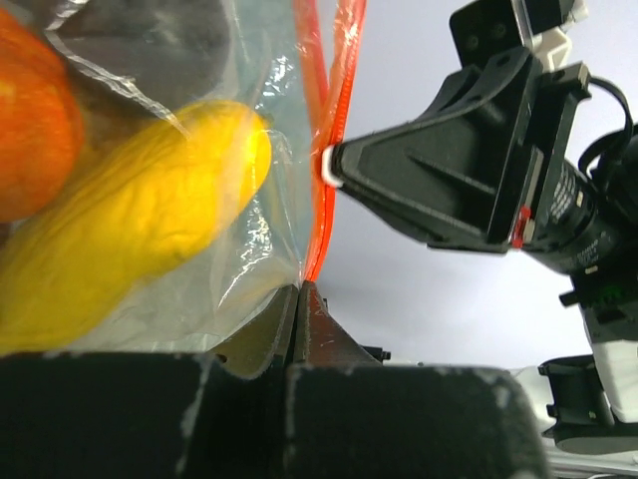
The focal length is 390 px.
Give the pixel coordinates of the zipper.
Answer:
[320, 224]

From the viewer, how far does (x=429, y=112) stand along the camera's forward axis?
0.207m

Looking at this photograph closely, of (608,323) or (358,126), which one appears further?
(358,126)

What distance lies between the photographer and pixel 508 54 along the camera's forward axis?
0.191m

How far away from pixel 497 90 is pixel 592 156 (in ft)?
0.327

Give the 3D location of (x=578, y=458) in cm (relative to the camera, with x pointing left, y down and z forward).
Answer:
(-43.7, 36.2, 64.7)

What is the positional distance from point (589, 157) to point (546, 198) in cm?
8.6

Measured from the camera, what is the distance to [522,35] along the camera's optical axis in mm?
218

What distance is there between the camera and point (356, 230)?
0.777 meters

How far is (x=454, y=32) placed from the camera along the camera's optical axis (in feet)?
0.786

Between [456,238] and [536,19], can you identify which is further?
[536,19]

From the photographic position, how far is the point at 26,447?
0.029 meters

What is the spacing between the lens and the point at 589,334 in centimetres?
28.2

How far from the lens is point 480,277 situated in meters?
0.722

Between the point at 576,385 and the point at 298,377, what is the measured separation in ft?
1.684

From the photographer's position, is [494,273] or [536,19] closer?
[536,19]

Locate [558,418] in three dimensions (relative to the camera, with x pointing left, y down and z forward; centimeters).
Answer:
(-26.3, 19.2, 42.0)

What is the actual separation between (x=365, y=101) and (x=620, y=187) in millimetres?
587
